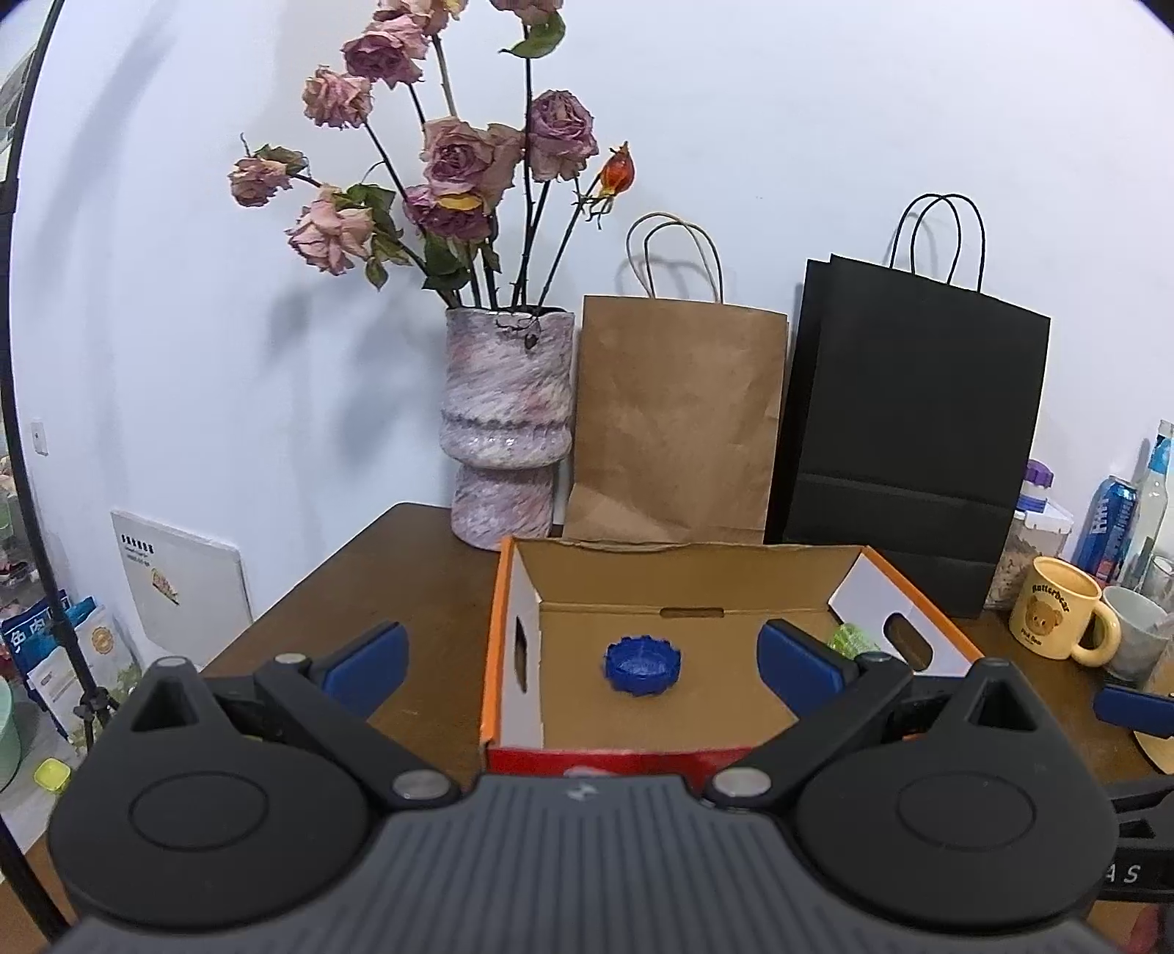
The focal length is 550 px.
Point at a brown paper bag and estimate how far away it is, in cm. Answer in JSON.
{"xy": [679, 382], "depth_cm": 51.8}
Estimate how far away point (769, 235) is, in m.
0.51
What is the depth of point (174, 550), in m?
0.81
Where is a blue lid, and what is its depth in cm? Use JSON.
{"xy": [637, 664], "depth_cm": 37.2}
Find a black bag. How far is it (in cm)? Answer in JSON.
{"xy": [915, 389], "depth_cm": 43.0}
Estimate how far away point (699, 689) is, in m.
0.38
